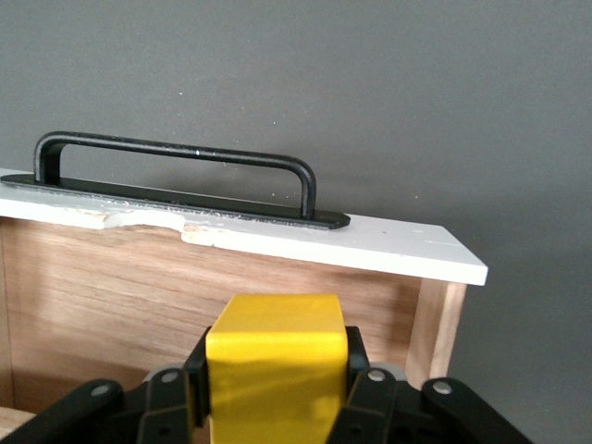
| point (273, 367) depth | 11.8 centimeters |
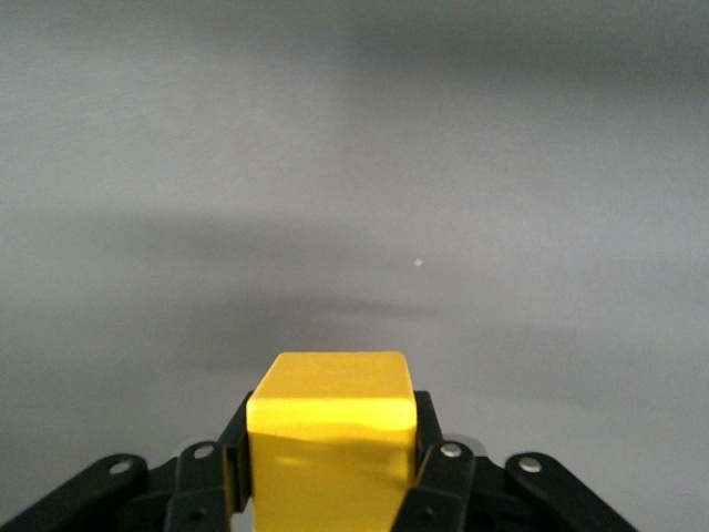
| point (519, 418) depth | 31.6 centimeters |
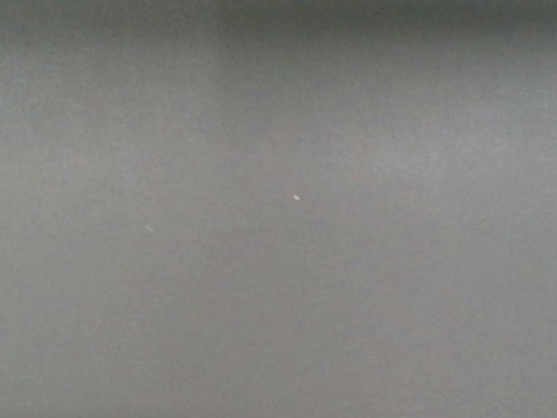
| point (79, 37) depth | 57.1 centimeters |
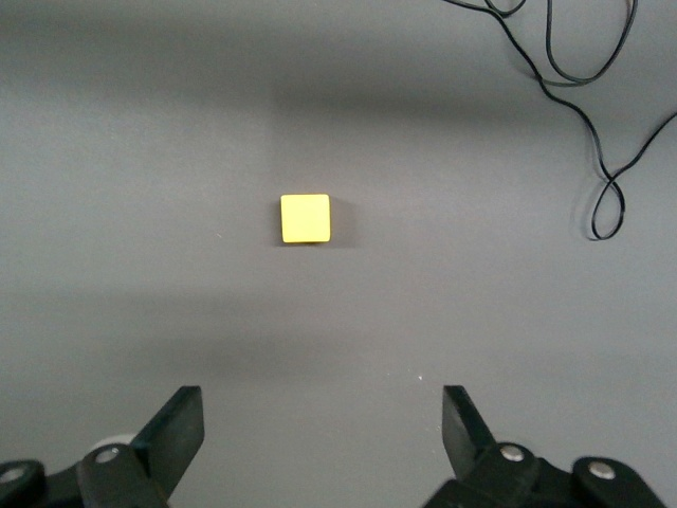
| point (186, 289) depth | 49.2 centimeters |
